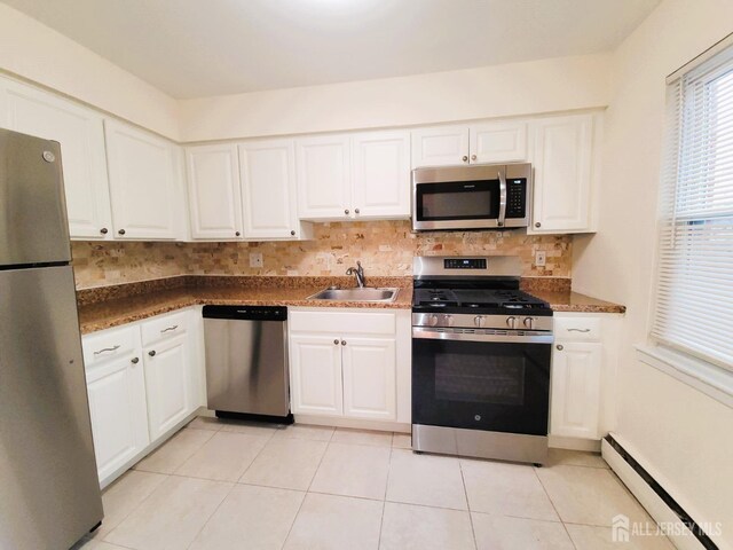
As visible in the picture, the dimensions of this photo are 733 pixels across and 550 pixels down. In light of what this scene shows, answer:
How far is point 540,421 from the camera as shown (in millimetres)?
1658

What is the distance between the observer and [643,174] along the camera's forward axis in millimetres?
1504

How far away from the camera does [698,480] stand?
1172 millimetres

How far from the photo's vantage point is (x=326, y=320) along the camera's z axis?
194cm

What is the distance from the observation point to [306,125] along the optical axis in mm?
2074

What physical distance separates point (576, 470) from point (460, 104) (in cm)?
226

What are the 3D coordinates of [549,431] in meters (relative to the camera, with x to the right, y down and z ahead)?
(1.08, 0.92, 1.76)

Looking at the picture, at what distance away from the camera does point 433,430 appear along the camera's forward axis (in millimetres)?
1780

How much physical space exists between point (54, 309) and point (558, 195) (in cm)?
262

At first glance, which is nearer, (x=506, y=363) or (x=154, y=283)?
(x=506, y=363)

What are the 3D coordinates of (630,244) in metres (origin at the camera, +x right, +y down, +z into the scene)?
(1.41, -0.16, 1.59)

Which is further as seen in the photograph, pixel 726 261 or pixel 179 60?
pixel 179 60

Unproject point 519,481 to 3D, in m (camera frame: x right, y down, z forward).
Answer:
(0.82, 1.10, 1.59)

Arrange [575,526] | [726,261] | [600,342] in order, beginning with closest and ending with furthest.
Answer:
1. [726,261]
2. [575,526]
3. [600,342]

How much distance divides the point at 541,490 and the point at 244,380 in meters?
1.86

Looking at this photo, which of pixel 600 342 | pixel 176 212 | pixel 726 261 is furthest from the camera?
pixel 176 212

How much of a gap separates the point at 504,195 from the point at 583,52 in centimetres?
91

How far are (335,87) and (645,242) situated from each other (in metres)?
2.03

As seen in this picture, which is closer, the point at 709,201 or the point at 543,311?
the point at 709,201

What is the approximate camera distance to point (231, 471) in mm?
1685

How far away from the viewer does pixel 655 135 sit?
1426 millimetres

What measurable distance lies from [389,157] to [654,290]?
5.34ft

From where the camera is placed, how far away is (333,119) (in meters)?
2.05
